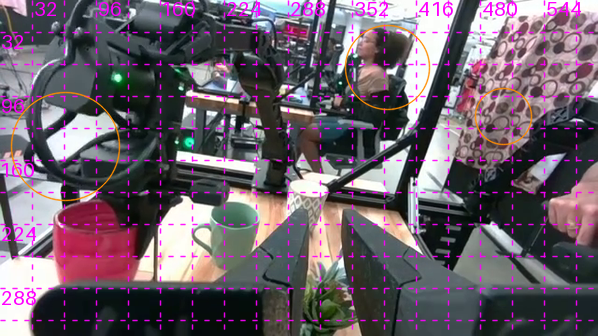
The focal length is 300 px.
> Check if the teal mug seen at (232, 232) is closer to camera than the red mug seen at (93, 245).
no
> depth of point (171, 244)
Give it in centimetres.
58.3 centimeters
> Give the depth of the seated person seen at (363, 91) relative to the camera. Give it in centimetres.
214.4 centimeters
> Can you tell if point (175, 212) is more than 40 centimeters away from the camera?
yes
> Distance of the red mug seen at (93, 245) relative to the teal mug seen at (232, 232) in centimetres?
22.5 centimeters
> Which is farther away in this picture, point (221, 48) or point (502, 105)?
point (502, 105)
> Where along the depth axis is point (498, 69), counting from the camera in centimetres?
261.6 centimeters
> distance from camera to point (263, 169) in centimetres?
90.7 centimeters
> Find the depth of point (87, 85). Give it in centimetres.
23.7 centimeters
